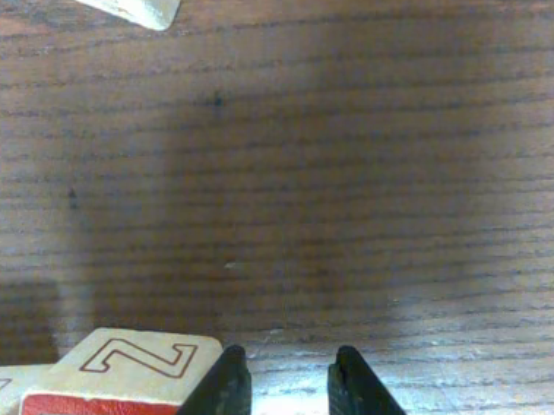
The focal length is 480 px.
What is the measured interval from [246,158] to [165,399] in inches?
1.98

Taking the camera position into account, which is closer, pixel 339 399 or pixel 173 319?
pixel 339 399

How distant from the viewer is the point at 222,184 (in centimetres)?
10.4

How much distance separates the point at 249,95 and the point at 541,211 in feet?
0.225

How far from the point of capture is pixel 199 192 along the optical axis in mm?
104

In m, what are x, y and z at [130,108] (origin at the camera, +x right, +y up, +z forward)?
(-0.031, 0.021, 0.103)

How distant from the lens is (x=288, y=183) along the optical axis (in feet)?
0.340

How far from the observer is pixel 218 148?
0.103m

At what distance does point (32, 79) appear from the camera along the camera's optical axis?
103mm

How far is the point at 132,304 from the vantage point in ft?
0.353

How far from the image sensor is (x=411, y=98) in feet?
0.331

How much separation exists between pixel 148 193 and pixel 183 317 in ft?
0.095

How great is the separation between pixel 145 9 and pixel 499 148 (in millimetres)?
77

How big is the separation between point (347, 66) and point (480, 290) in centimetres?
5.7

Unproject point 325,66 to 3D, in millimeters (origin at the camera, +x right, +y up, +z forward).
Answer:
(10, 30, 101)

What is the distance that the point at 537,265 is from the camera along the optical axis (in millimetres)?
104

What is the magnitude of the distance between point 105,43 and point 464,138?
79mm

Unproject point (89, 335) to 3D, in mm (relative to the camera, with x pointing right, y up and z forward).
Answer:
(-41, -28, 105)

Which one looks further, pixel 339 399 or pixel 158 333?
pixel 158 333

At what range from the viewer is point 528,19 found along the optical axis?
0.323 ft
